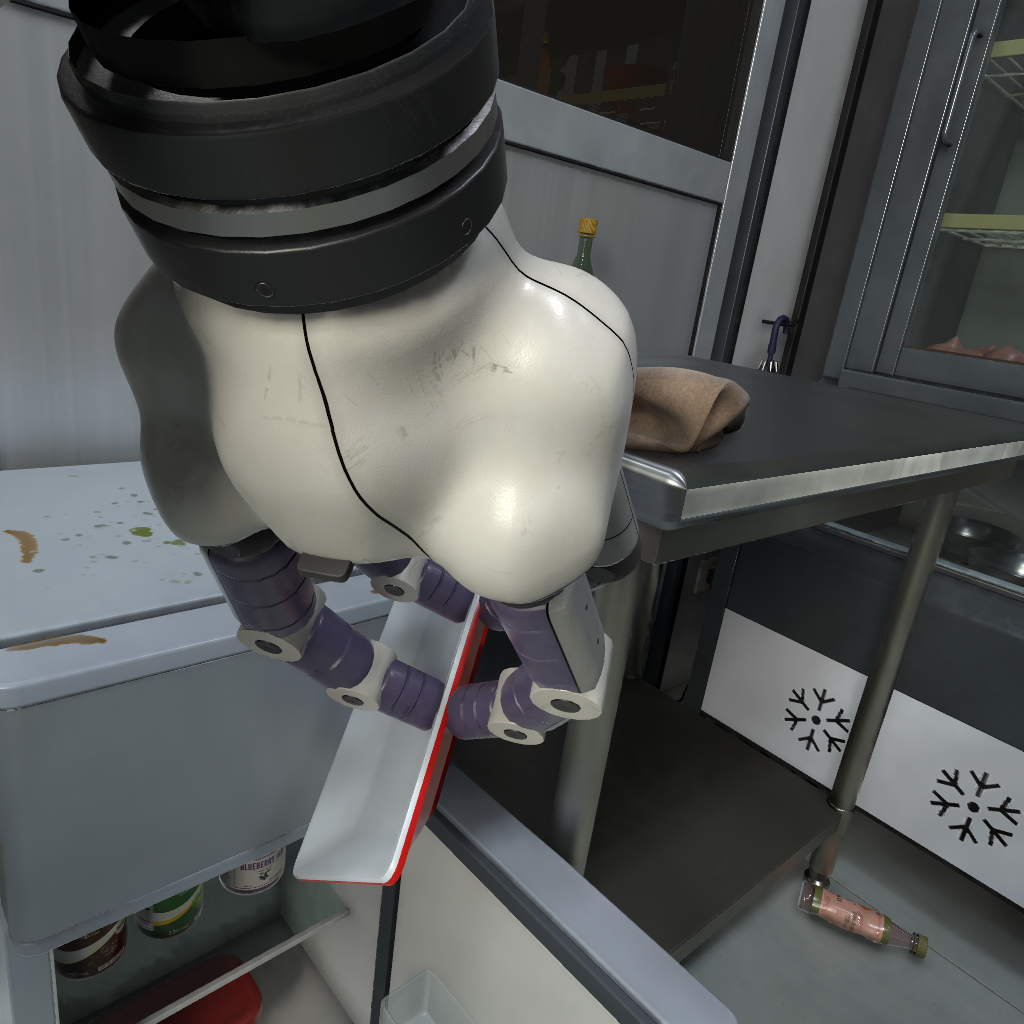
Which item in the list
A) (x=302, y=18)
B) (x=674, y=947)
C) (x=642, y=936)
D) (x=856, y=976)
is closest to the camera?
(x=302, y=18)

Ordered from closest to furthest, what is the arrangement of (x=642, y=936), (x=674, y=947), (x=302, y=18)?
(x=302, y=18) < (x=642, y=936) < (x=674, y=947)

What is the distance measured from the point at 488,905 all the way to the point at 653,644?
1.132 m

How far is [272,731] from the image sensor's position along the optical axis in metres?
0.520

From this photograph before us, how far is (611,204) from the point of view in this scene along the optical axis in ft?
3.856

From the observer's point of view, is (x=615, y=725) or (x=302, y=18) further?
(x=615, y=725)

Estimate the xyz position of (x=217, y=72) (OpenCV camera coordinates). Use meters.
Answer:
(-0.047, -0.070, 0.116)

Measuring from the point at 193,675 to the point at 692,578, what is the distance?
134.9 cm

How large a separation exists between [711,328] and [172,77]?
4.664 feet

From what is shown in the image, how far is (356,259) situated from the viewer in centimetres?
13.7

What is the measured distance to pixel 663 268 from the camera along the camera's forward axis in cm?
130.4

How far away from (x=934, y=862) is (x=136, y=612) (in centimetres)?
141.8

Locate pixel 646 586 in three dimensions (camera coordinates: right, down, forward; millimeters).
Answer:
(261, 144, 1406)

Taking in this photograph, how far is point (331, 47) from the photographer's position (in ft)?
0.383

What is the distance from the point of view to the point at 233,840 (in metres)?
0.528

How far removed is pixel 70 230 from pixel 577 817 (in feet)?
2.435

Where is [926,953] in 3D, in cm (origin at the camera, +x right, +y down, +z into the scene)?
(63.6, 67.7, 111.1)

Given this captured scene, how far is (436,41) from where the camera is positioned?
0.125 metres

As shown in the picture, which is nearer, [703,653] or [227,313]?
[227,313]

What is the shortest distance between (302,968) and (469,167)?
101.6 centimetres

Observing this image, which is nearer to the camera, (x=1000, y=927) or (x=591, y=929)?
(x=591, y=929)

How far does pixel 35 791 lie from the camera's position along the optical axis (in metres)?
0.421

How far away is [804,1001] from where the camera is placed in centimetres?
100.7
